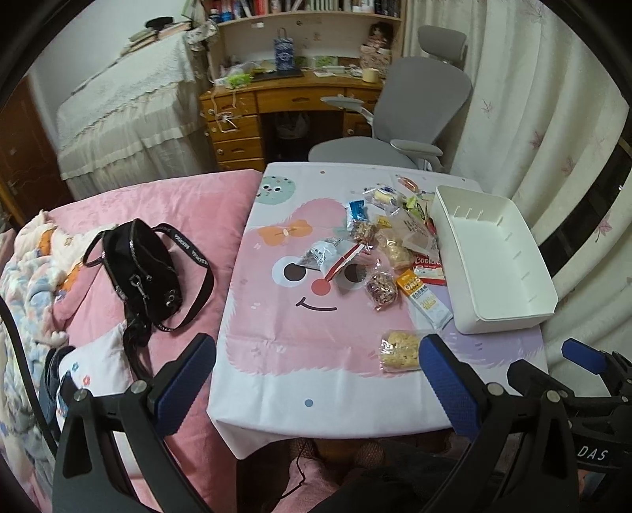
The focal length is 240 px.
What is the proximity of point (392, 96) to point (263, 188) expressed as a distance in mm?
830

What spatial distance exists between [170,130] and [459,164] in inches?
59.98

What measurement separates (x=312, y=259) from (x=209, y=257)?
0.361 meters

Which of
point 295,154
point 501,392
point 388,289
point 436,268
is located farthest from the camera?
point 295,154

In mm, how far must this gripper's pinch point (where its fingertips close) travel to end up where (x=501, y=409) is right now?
101

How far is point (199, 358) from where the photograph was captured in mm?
92

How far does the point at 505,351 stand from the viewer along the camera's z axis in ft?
1.131

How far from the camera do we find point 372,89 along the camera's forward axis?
103.6 centimetres

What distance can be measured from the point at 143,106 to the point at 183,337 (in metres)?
1.449

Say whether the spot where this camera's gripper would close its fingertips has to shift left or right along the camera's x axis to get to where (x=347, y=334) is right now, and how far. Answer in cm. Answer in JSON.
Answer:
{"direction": "right", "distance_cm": 5.3}

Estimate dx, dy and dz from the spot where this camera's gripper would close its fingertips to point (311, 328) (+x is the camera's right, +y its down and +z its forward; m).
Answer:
(-0.006, 0.066, 0.266)

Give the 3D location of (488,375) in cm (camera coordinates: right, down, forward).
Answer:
(31.4, 19.6, 32.5)

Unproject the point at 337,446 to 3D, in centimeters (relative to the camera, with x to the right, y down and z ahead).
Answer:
(9.0, 72.6, 78.6)

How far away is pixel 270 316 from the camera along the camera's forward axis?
1.341ft

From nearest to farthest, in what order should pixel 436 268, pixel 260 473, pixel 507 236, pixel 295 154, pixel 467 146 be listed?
pixel 436 268 < pixel 507 236 < pixel 467 146 < pixel 260 473 < pixel 295 154

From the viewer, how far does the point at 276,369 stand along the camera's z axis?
0.358 meters

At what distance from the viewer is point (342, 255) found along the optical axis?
0.407 metres

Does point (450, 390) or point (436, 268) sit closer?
point (450, 390)

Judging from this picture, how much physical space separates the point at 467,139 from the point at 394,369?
0.780 m

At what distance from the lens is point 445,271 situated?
0.433 metres

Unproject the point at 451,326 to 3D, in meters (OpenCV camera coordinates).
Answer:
(0.249, 0.108, 0.384)

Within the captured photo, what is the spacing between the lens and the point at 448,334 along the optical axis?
0.377m

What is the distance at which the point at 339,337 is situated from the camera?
1.263ft

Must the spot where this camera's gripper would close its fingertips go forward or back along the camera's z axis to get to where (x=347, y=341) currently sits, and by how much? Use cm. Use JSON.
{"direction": "forward", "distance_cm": 25.1}

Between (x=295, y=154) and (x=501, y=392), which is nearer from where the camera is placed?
(x=501, y=392)

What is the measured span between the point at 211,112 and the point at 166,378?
60.18 inches

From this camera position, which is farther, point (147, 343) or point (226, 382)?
point (147, 343)
